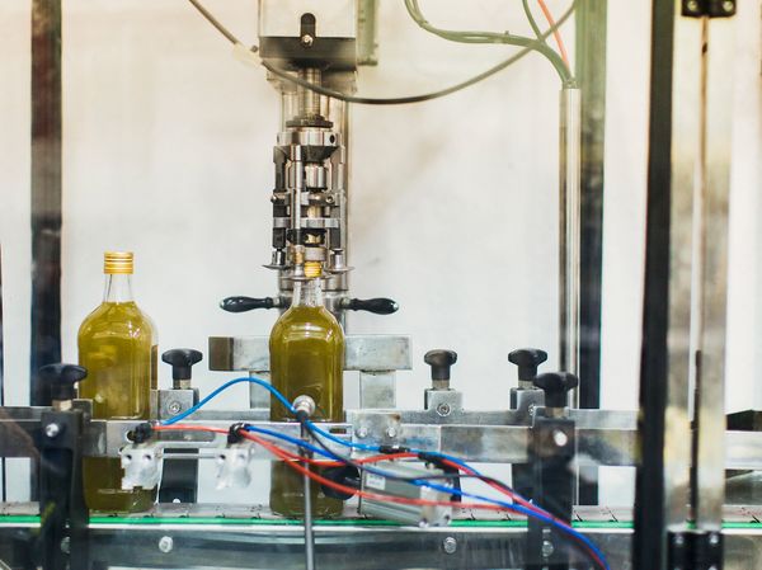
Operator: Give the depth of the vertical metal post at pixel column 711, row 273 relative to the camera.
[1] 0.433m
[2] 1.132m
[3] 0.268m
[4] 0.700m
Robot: 2
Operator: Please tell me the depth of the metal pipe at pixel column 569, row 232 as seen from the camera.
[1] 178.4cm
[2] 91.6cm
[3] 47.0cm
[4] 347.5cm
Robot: 1
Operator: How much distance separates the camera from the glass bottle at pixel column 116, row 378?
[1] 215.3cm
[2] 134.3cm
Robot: 2
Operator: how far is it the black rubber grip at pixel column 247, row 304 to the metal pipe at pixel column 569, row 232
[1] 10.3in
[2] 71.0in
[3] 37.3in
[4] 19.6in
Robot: 4
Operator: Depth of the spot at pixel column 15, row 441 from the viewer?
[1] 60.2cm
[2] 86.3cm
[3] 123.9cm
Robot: 3
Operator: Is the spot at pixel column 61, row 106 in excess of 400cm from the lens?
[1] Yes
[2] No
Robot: 2
